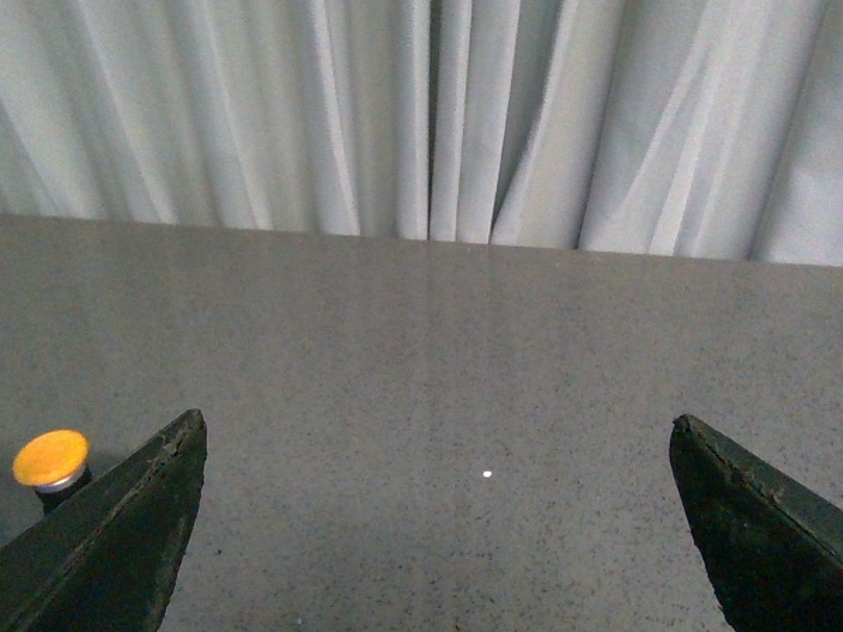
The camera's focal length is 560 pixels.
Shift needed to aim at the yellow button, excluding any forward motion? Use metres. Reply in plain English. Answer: The horizontal and vertical correction to target the yellow button is 0.200 m to the left and 0.160 m down.
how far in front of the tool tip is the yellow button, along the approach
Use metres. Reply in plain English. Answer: Along the gripper's pointing direction, the yellow button lies ahead of the fingertips by 0.151 m.
